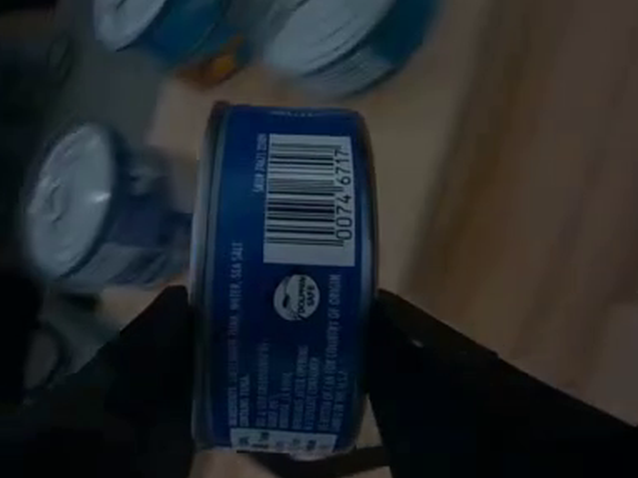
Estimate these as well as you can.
**Question:** How far away does point [492, 135] sit from the point where this was shot, in cm? Write numbers in words.
**Answer:** Thirty-six centimetres

**Question:** How far away does point [52, 10] sit from the point where this was shot, in cm? Write numbers in words.
**Answer:** Two hundred forty-four centimetres

**Question:** How far away does point [145, 362] sit from the point where this was shot, in cm? Write numbers in words.
**Answer:** Seven centimetres

**Question:** How far away does point [129, 49] sit from the point where this was shot, in cm? Write numbers in words.
**Answer:** Twenty-six centimetres

